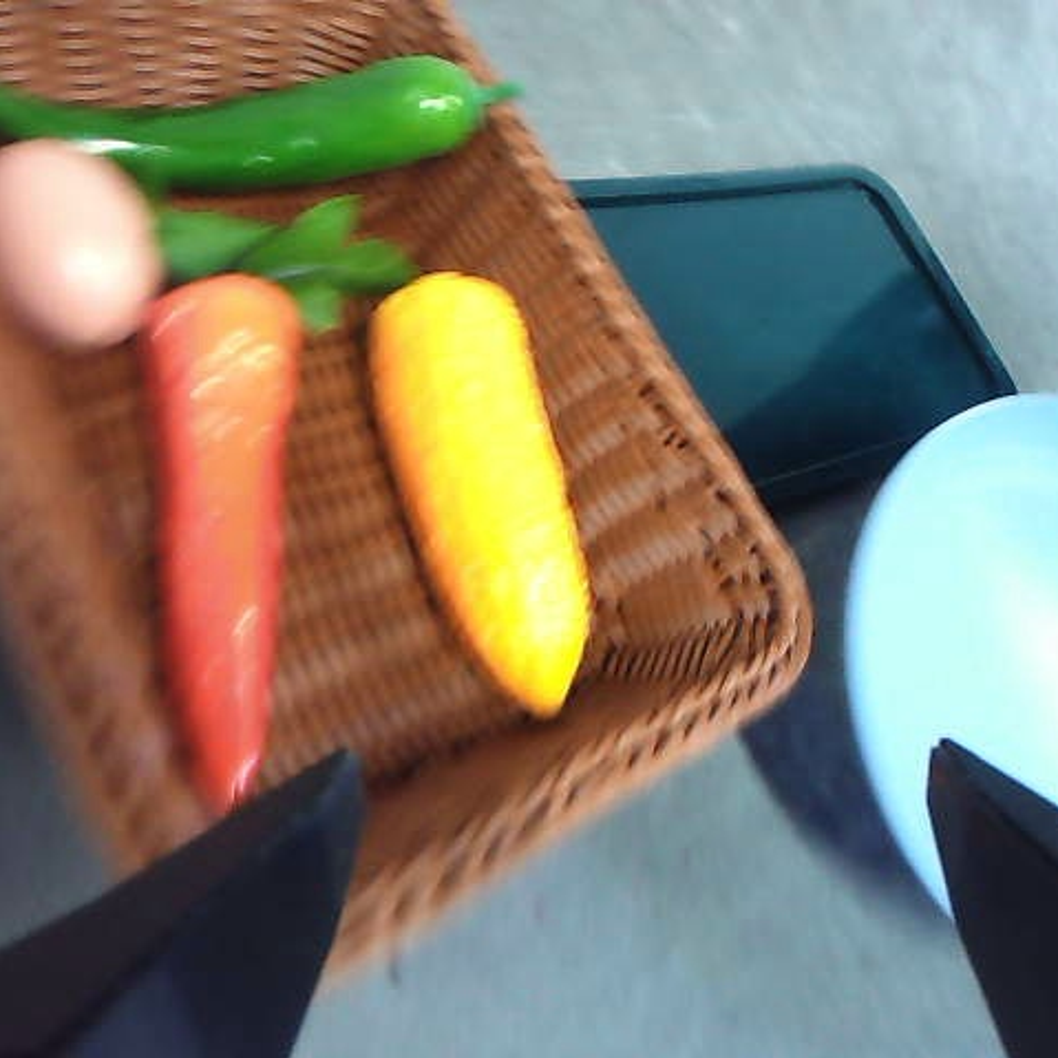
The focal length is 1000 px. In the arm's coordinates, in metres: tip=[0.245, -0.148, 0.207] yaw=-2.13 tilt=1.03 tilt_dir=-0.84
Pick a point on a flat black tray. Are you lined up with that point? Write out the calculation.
Flat black tray: pixel (798, 323)
Going straight down, the gripper lands at: (362, 1020)
Offset right in the image: about 0.149 m
Offset up in the image: about 0.301 m
Image right, in the arm's axes = (cos(yaw), sin(yaw)) = (cos(-2.13), sin(-2.13)) = (-0.531, -0.848)
Image up, in the arm's axes = (-sin(yaw), cos(yaw)) = (0.848, -0.531)
Move = offset right * image right + offset up * image up = 0.149 * (-0.531, -0.848) + 0.301 * (0.848, -0.531) = (0.176, -0.286) m
Goal = tip + move = (0.245, -0.148) + (0.176, -0.286) = (0.421, -0.434) m
Distance to move = sqrt(0.176^2 + (-0.286)^2) = 0.336 m
Lined up (within 0.02 m)? 0.336 >= 0.02, so no
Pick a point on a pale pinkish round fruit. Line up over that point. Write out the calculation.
Pale pinkish round fruit: pixel (58, 237)
Going straight down, the gripper lands at: (362, 1020)
Offset right in the image: about -0.121 m
Offset up in the image: about 0.172 m
Image right, in the arm's axes = (cos(yaw), sin(yaw)) = (cos(-2.13), sin(-2.13)) = (-0.531, -0.848)
Image up, in the arm's axes = (-sin(yaw), cos(yaw)) = (0.848, -0.531)
Move = offset right * image right + offset up * image up = -0.121 * (-0.531, -0.848) + 0.172 * (0.848, -0.531) = (0.210, 0.011) m
Goal = tip + move = (0.245, -0.148) + (0.210, 0.011) = (0.455, -0.137) m
Distance to move = sqrt(0.210^2 + 0.011^2) = 0.210 m
Already lined up (within 0.02 m)? 0.210 >= 0.02, so no
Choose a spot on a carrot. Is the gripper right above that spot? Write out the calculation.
Carrot: pixel (219, 531)
Going straight down, the gripper lands at: (362, 1020)
Offset right in the image: about -0.063 m
Offset up in the image: about 0.103 m
Image right, in the arm's axes = (cos(yaw), sin(yaw)) = (cos(-2.13), sin(-2.13)) = (-0.531, -0.848)
Image up, in the arm's axes = (-sin(yaw), cos(yaw)) = (0.848, -0.531)
Move = offset right * image right + offset up * image up = -0.063 * (-0.531, -0.848) + 0.103 * (0.848, -0.531) = (0.121, -0.001) m
Goal = tip + move = (0.245, -0.148) + (0.121, -0.001) = (0.366, -0.149) m
Distance to move = sqrt(0.121^2 + (-0.001)^2) = 0.121 m
Lined up (within 0.02 m)? 0.121 >= 0.02, so no
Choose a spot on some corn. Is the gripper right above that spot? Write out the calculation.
Corn: pixel (478, 511)
Going straight down, the gripper lands at: (362, 1020)
Offset right in the image: about 0.000 m
Offset up in the image: about 0.122 m
Image right, in the arm's axes = (cos(yaw), sin(yaw)) = (cos(-2.13), sin(-2.13)) = (-0.531, -0.848)
Image up, in the arm's axes = (-sin(yaw), cos(yaw)) = (0.848, -0.531)
Move = offset right * image right + offset up * image up = 0.000 * (-0.531, -0.848) + 0.122 * (0.848, -0.531) = (0.103, -0.065) m
Goal = tip + move = (0.245, -0.148) + (0.103, -0.065) = (0.348, -0.213) m
Distance to move = sqrt(0.103^2 + (-0.065)^2) = 0.122 m
Lined up (within 0.02 m)? 0.122 >= 0.02, so no
